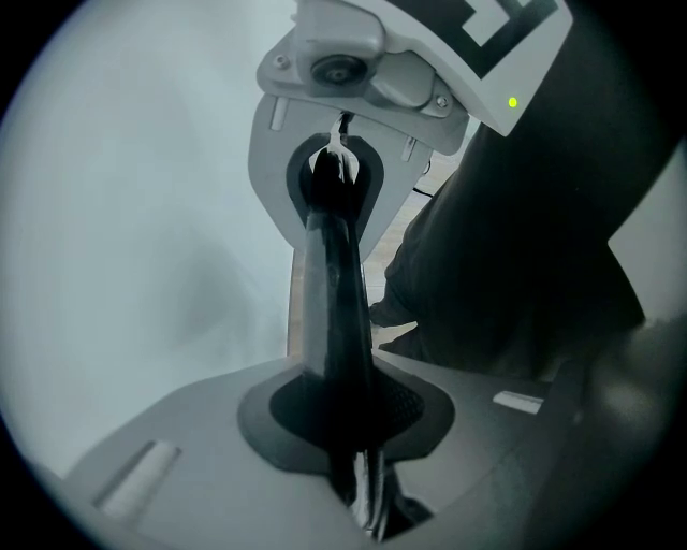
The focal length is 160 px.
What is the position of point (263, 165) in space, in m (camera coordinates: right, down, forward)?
(-0.040, -0.054, 0.070)

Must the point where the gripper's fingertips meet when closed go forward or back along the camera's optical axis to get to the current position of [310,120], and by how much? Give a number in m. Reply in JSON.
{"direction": "back", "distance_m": 0.051}

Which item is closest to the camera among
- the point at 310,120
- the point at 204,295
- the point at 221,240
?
the point at 310,120

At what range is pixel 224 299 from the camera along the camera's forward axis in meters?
0.31

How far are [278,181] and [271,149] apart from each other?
1.6cm

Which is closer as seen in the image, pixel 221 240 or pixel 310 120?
pixel 310 120

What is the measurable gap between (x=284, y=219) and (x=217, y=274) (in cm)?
30.5

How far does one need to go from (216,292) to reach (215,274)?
38 millimetres

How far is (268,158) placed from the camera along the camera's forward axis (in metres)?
0.07

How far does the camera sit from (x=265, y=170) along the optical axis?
0.07m

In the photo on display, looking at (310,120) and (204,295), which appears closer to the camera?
(310,120)

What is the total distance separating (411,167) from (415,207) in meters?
1.79

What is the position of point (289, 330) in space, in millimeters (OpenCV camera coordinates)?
(-303, 347, 882)

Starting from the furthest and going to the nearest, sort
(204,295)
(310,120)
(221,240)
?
(221,240) > (204,295) > (310,120)

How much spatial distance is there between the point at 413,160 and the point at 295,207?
0.229 feet

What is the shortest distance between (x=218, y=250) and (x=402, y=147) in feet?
1.21

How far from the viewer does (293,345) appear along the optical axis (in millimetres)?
862

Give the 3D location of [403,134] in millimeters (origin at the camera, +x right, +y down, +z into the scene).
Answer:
(30, -67, 64)

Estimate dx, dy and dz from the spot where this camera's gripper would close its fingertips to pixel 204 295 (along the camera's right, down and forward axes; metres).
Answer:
(-0.263, -0.006, 0.138)

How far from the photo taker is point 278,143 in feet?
0.21

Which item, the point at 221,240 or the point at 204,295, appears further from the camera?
the point at 221,240

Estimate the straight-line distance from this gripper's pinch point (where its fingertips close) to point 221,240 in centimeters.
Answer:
35.4

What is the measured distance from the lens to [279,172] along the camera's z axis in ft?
0.24

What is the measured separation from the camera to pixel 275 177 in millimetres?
74

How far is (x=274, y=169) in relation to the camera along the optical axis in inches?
2.82

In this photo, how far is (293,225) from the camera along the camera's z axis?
0.09 meters
